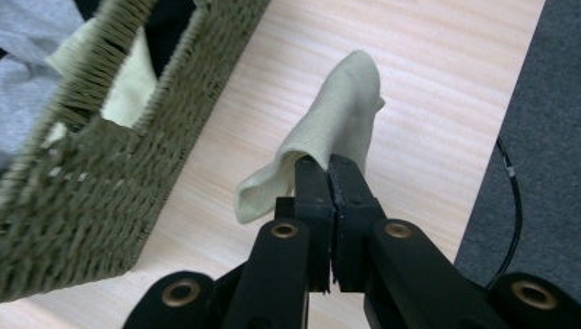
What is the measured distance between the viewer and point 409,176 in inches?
8.65

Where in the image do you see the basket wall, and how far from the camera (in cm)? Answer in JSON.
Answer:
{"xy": [102, 167], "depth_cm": 16.0}

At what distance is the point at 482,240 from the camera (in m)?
0.830

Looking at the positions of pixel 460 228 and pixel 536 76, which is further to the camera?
pixel 536 76

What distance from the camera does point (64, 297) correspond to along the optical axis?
0.234 m

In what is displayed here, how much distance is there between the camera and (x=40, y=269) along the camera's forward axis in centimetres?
15.1

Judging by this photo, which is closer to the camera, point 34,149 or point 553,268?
point 34,149

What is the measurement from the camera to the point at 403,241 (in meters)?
0.068

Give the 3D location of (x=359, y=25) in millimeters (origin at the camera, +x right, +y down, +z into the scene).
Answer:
(53, -107, 242)

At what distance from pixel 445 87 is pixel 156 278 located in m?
0.249

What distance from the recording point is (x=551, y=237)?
0.810 m

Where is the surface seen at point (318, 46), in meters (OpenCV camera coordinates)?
(0.022, -0.091, 0.243)

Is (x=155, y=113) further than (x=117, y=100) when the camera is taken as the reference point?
No

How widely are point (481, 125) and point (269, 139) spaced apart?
150 mm

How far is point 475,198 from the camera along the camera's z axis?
212 millimetres

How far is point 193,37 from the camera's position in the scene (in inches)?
7.16

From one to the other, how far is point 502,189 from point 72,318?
0.950 m

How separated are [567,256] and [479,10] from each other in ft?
2.863
